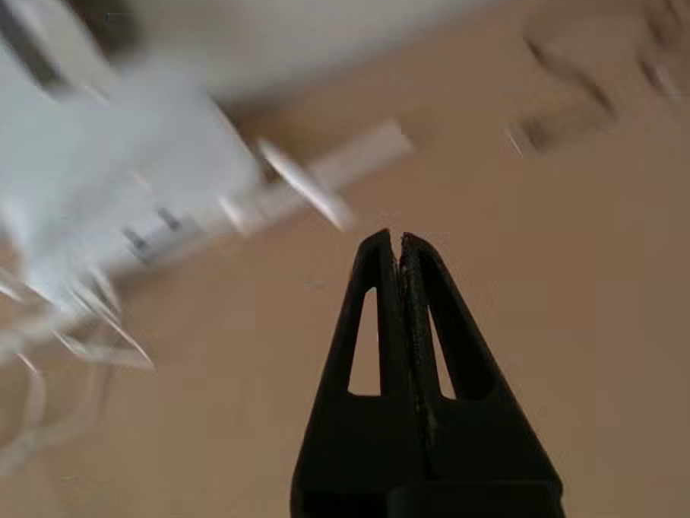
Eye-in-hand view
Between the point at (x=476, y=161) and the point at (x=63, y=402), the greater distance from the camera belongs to the point at (x=476, y=161).
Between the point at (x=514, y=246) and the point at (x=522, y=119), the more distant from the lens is the point at (x=522, y=119).
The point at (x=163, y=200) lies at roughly 429 mm from the camera.
